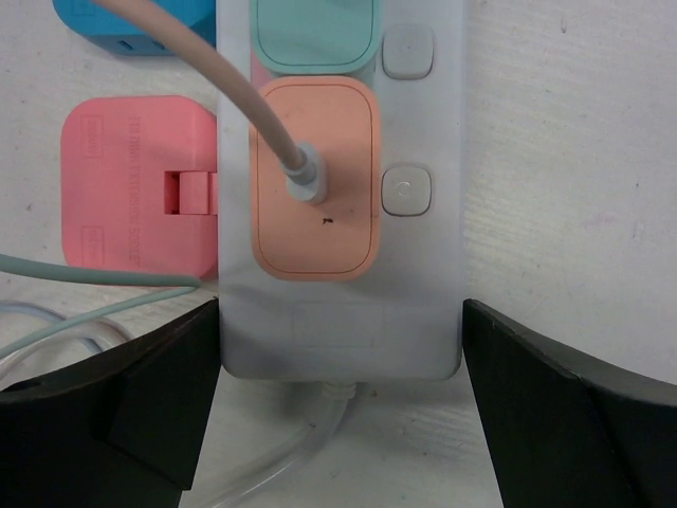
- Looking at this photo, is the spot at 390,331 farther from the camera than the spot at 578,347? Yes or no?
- no
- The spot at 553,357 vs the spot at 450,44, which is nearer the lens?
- the spot at 553,357
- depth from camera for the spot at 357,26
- ~99 millimeters
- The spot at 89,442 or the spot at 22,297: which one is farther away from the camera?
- the spot at 22,297
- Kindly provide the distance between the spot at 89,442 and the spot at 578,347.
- ~161 millimeters
